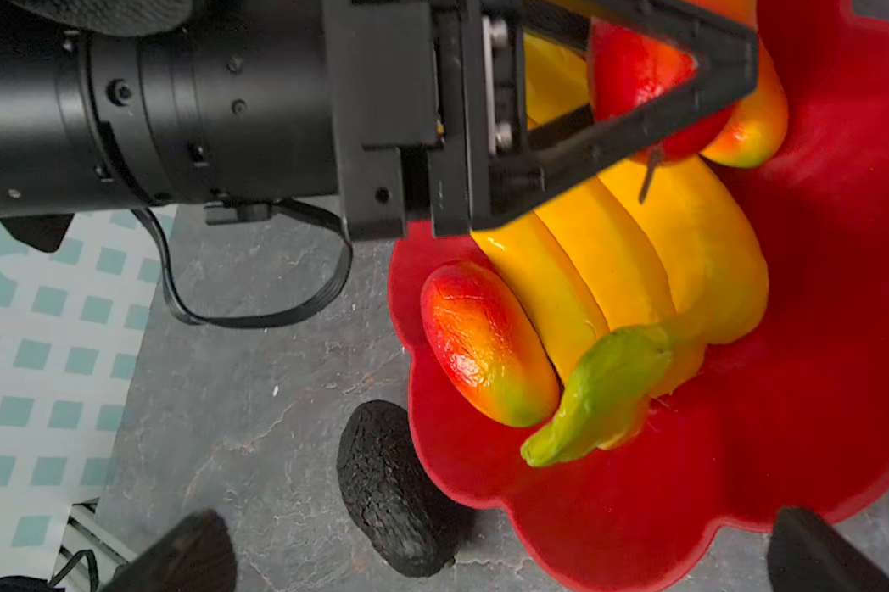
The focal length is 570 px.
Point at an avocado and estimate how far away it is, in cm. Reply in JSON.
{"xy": [416, 525], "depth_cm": 27.2}
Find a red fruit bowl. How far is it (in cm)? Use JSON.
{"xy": [800, 419], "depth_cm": 19.0}
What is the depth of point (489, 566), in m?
0.28
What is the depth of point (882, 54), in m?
0.18
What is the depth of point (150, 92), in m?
0.13
